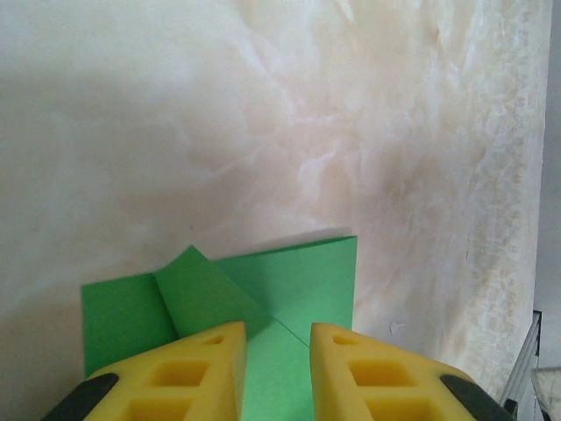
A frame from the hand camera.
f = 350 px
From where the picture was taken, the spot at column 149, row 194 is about 3.0 inches away.
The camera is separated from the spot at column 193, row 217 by 3.4 inches.
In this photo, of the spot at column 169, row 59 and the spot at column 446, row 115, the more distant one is the spot at column 446, row 115.
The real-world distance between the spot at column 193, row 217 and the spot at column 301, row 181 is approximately 1.7 inches.
